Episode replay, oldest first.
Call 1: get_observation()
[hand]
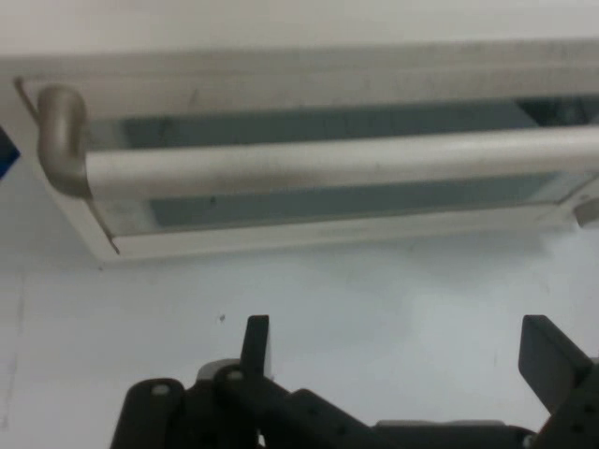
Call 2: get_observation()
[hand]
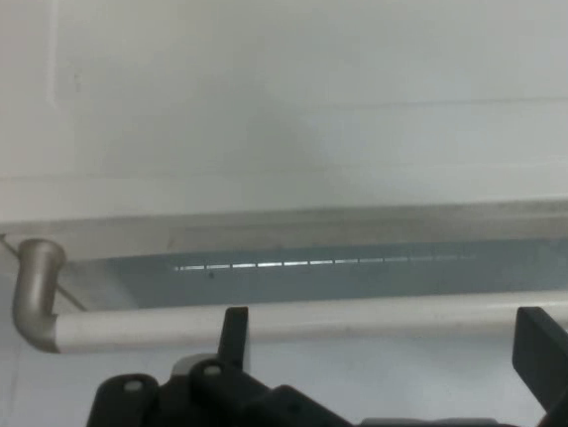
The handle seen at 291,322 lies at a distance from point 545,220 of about 6 inches.
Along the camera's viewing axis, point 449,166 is 11 inches out.
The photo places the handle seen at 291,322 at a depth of 11 inches.
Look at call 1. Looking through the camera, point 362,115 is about 14 inches away.
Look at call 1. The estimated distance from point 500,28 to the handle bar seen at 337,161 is 4 inches.
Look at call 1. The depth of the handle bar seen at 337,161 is 10 inches.
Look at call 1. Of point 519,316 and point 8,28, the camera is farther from point 519,316.
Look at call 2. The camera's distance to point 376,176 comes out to 11 inches.
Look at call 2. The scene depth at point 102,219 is 11 inches.
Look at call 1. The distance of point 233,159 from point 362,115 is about 5 inches.
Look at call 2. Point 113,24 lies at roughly 12 inches from the camera.
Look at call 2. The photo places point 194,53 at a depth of 12 inches.
